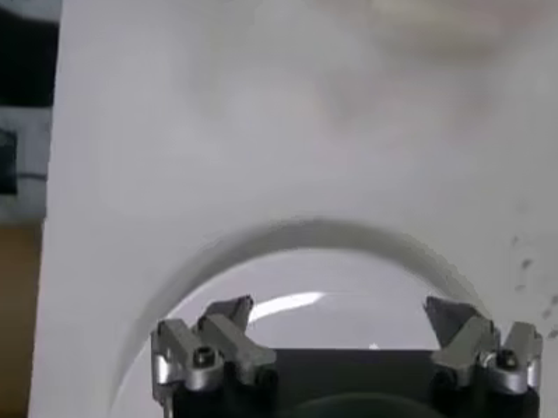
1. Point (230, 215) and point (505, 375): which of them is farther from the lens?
point (230, 215)
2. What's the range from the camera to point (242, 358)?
roughly 15.3 cm
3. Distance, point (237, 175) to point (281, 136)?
roughly 4.8 cm
